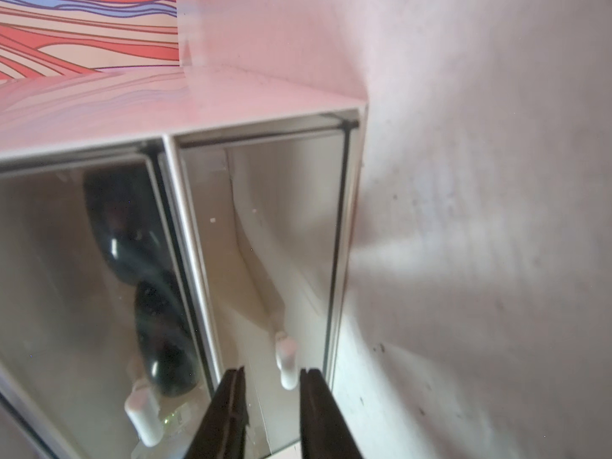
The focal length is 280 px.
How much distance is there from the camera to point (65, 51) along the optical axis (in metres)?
0.389

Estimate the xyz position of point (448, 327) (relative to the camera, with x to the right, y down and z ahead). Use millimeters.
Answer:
(31, 20, 67)

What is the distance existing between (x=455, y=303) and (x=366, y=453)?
8.9cm

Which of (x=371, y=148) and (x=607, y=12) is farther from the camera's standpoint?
(x=371, y=148)

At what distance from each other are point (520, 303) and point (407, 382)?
0.044m

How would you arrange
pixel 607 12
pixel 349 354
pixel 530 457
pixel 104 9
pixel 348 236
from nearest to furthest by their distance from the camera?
1. pixel 607 12
2. pixel 530 457
3. pixel 348 236
4. pixel 349 354
5. pixel 104 9

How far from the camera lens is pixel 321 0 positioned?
80 millimetres

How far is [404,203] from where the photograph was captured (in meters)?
0.070

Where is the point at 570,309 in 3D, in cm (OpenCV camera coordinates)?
(3.8, 1.1, 4.6)

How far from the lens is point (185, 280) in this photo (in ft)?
0.233

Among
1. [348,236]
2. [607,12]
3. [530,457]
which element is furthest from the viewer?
[348,236]

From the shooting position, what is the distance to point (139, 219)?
0.201ft

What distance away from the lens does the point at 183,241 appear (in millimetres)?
65

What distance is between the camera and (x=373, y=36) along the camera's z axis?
0.066 meters

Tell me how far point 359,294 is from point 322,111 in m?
0.057

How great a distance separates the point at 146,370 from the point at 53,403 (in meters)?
0.023

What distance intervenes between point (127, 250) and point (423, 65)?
0.074 metres

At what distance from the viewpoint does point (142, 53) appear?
0.436m

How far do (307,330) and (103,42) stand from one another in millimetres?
514

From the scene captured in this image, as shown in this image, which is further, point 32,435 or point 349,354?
point 349,354

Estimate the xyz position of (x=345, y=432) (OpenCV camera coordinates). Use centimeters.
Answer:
(0.9, 4.4, 6.9)

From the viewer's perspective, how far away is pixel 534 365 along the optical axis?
5.2 centimetres
